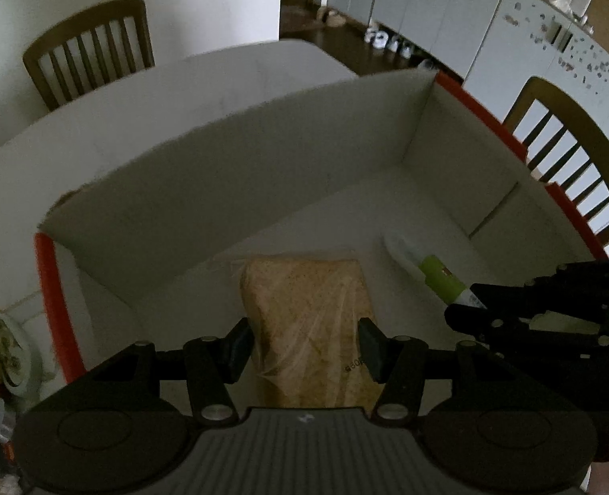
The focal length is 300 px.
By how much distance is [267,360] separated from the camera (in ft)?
0.46

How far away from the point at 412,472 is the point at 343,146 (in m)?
0.21

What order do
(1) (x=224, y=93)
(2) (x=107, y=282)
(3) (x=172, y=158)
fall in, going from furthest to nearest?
(1) (x=224, y=93) → (2) (x=107, y=282) → (3) (x=172, y=158)

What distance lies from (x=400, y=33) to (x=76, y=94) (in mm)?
2115

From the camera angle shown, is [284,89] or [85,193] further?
[284,89]

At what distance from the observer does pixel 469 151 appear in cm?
19.3

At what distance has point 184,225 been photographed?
0.18 metres

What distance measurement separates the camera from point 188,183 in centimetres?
15.4

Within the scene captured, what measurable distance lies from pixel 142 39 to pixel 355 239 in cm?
96.6

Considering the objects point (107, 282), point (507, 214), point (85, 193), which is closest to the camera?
point (85, 193)

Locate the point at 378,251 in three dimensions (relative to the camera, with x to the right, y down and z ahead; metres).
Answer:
(0.058, 0.003, 0.231)

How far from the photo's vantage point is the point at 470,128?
0.18 metres

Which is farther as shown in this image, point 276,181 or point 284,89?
point 284,89

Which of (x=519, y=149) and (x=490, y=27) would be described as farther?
(x=490, y=27)

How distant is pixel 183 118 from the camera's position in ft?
0.96

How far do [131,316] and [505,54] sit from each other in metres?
1.96

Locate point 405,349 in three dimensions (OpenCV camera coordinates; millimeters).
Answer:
(35, 35, 94)

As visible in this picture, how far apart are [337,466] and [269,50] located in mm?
471

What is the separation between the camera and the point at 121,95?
0.31 meters

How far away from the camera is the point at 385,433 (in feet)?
0.17

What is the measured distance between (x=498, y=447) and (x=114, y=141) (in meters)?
0.38

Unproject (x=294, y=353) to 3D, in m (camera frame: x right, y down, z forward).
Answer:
(-0.005, 0.052, 0.143)

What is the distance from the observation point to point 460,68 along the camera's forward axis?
1.49m
